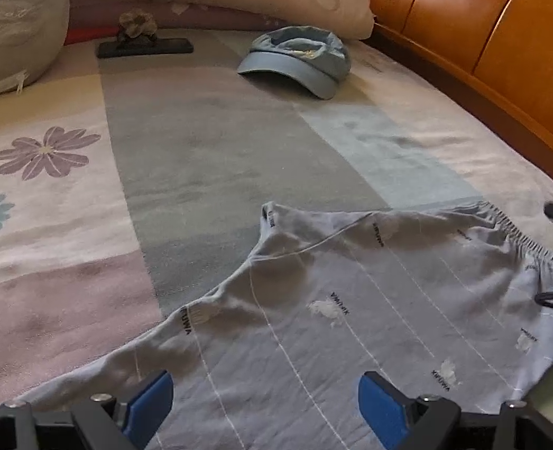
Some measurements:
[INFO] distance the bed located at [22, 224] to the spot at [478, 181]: 538 millimetres
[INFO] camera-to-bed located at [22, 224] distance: 266 millimetres
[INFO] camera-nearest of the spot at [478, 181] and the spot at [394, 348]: the spot at [394, 348]
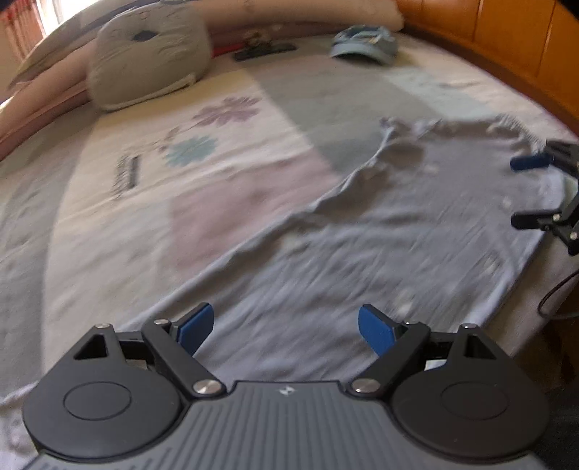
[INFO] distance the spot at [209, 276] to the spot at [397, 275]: 142 millimetres
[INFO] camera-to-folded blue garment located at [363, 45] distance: 484 millimetres
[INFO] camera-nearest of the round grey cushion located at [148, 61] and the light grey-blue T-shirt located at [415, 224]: the light grey-blue T-shirt
